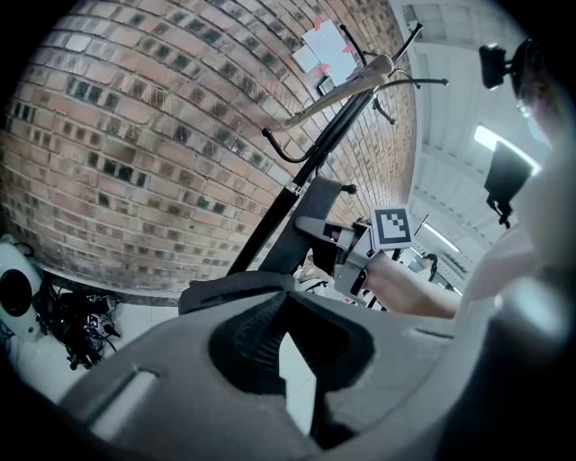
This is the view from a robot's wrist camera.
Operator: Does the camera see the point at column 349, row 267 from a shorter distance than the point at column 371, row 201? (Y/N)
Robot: Y
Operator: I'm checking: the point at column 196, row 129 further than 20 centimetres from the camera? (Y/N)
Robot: Y
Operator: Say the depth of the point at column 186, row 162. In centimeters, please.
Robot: approximately 34.5 centimetres
